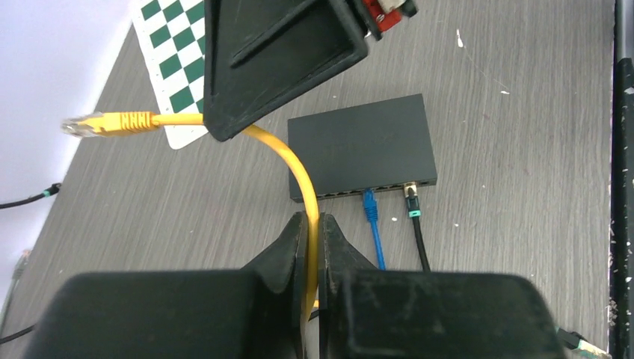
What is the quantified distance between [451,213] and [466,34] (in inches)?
8.76

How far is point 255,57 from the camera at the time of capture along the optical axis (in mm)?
121

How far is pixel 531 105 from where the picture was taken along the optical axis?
0.343 metres

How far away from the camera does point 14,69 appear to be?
17.63 inches

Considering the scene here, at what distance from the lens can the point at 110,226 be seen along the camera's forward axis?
453mm

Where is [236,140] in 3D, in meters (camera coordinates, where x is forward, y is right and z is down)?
(0.437, -0.108, -0.053)

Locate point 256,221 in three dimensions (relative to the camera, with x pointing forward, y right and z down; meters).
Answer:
(0.392, -0.073, 0.050)

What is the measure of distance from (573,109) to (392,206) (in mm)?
210

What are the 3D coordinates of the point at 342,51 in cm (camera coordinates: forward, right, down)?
(11.1, 0.9, -4.4)

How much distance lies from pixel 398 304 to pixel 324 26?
10.3 cm

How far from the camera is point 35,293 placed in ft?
1.487

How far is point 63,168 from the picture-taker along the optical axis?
51.6cm

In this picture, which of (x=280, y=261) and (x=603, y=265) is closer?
(x=280, y=261)

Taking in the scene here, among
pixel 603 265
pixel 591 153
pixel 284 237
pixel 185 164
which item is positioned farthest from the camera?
pixel 185 164

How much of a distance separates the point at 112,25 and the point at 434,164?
0.595m

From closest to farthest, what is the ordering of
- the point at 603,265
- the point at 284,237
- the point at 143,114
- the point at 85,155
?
1. the point at 284,237
2. the point at 143,114
3. the point at 603,265
4. the point at 85,155

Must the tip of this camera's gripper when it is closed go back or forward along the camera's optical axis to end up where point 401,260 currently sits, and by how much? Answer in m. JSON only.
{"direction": "forward", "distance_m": 0.183}

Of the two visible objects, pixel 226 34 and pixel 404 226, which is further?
pixel 404 226

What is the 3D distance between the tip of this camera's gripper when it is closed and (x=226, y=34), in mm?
84

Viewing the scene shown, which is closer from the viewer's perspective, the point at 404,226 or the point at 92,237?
the point at 404,226

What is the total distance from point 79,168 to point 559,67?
26.21 inches

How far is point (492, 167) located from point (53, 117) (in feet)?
2.038

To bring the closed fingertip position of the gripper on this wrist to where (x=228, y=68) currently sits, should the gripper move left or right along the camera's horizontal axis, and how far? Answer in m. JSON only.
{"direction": "left", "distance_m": 0.031}

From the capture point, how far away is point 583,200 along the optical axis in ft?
0.996

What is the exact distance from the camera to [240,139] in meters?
0.435

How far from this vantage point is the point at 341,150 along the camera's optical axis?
36.1 centimetres

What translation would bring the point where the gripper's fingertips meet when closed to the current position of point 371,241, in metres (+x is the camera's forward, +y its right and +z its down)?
(0.198, 0.062, 0.048)
